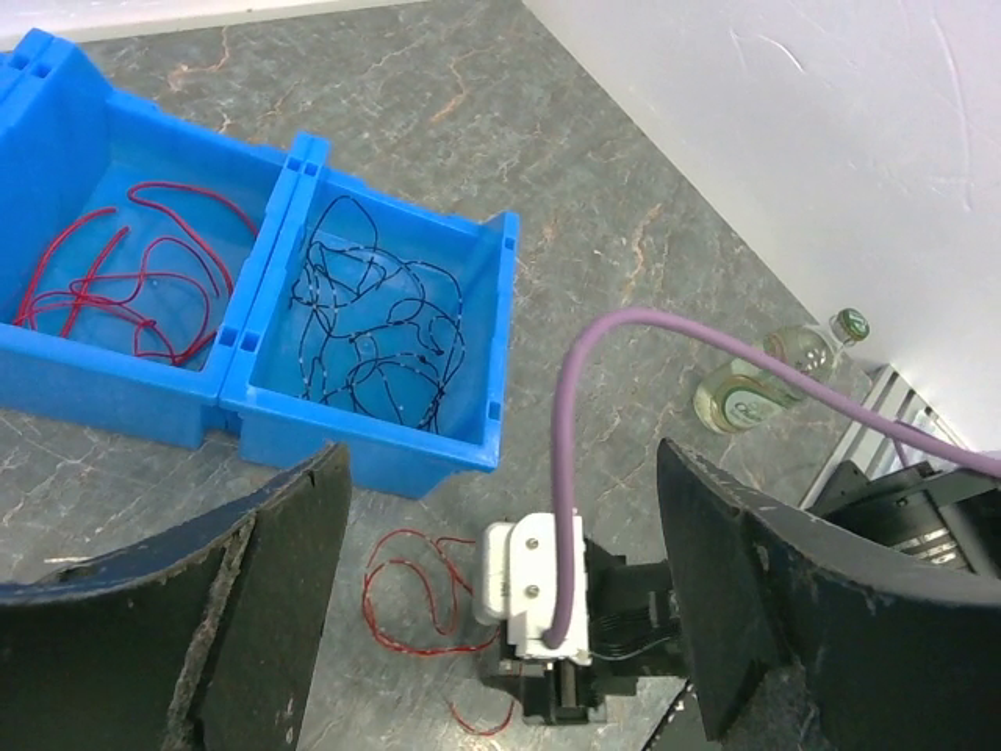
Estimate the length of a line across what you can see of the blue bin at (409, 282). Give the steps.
Actual size ≈ 14.9 cm
Edge pixels: (253, 306), (506, 365)
Size in the image = √((506 − 253)² + (365 − 306)²) = 260 px
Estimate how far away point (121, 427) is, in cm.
36.6
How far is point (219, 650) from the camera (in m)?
0.08
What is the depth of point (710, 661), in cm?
10.9
